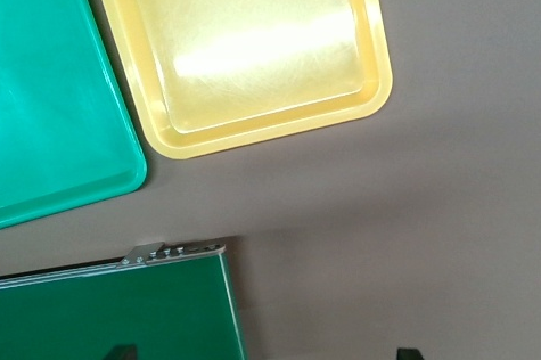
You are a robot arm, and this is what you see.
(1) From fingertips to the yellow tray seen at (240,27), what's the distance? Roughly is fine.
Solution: 39 centimetres
